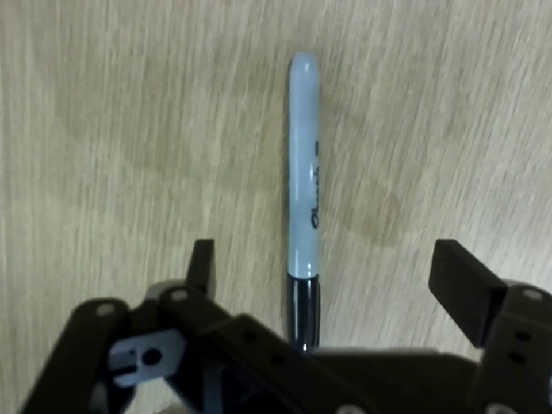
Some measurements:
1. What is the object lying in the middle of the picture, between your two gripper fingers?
A marker pen
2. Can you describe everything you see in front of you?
A grey marker with a black cap lies on a light wood-grain surface. My black gripper is at the bottom of the view, with one finger on each side of the marker. Nothing else is on the visible part of the surface.
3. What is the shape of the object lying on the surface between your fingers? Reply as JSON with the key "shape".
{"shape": "long, thin cylinder with a rounded end"}
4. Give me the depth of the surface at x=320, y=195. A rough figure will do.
Depth: 17 cm.
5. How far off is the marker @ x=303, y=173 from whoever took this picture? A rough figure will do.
Approximately 16 cm.
